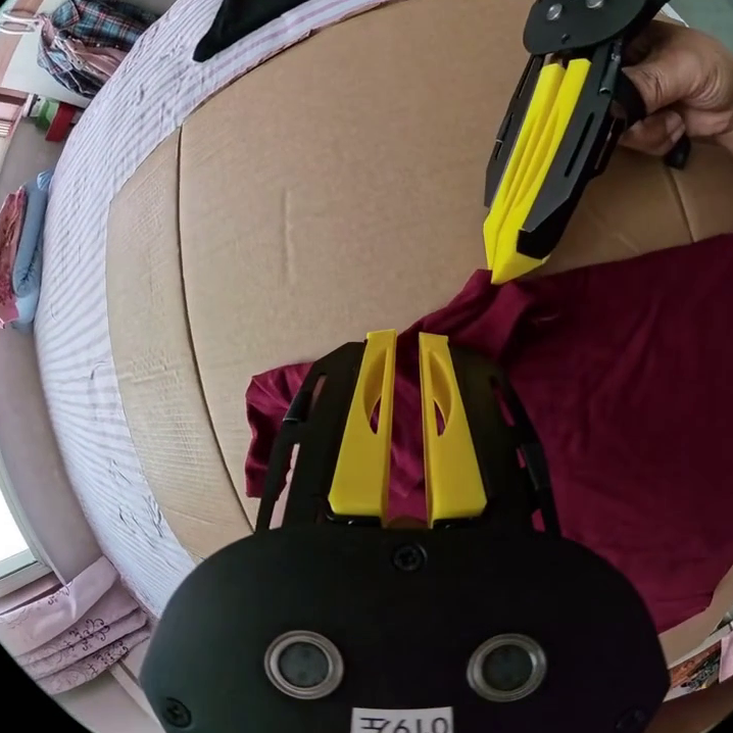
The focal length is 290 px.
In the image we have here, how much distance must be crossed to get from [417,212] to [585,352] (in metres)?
0.292

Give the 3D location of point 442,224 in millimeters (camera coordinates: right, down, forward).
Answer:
(97, -185, 338)

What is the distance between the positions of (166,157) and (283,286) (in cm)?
55.7

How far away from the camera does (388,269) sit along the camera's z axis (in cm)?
37.8

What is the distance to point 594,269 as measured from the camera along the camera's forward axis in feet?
0.916

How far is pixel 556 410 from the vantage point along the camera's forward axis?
325 mm

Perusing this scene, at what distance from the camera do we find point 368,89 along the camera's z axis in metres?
0.323

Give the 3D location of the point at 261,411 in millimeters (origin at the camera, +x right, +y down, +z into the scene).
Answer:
(-182, 80, 487)

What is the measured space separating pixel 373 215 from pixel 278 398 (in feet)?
1.006

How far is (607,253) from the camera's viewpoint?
27.0 centimetres

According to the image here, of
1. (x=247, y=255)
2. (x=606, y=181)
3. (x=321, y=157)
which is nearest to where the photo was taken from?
(x=606, y=181)

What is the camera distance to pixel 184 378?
0.586 meters

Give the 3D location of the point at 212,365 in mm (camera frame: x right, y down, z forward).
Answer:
(-309, 4, 541)

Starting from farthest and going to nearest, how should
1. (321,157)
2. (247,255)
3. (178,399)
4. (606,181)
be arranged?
(178,399) > (247,255) > (321,157) > (606,181)

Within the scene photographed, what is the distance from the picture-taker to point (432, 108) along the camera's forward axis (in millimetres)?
300

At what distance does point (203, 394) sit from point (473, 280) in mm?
562

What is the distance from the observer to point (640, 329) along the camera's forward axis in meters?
0.266

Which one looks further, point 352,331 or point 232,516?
point 232,516

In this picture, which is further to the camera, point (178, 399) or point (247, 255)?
point (178, 399)

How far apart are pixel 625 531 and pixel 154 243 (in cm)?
112.8

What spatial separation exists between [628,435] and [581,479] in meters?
0.092

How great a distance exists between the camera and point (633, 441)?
28.7 cm

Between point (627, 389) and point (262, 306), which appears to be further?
point (262, 306)
